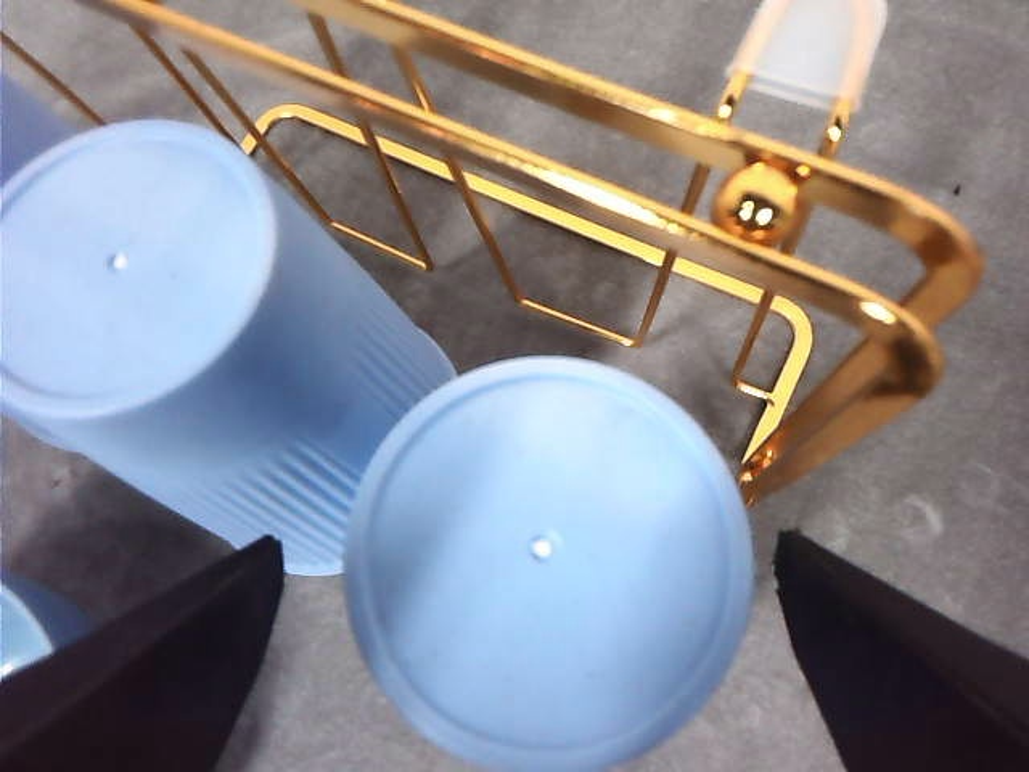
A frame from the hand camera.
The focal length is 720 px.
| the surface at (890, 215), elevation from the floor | 6.5 inches |
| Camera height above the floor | 9.6 inches |
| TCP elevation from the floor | 4.6 inches |
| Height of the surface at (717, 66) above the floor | 0.0 inches |
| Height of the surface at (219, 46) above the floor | 6.5 inches |
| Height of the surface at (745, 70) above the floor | 5.5 inches |
